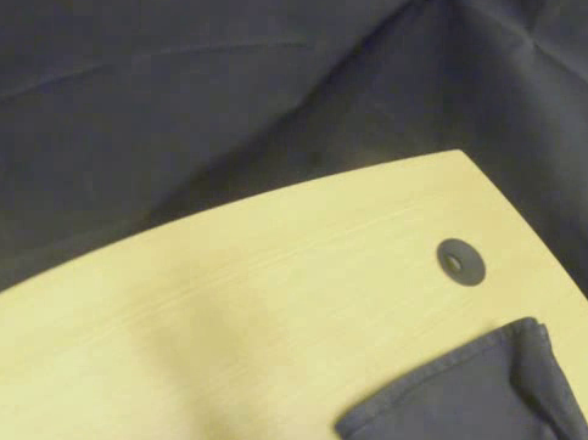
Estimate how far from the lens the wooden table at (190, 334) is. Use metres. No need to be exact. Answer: 0.25 metres.
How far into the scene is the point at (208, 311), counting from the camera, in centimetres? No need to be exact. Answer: 26 centimetres.
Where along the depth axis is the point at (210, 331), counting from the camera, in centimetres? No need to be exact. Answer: 25 centimetres.
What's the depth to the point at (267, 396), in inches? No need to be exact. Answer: 9 inches.
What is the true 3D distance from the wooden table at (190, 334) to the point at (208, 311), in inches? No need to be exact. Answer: 1 inch.
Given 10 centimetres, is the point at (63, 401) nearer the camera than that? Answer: Nope.
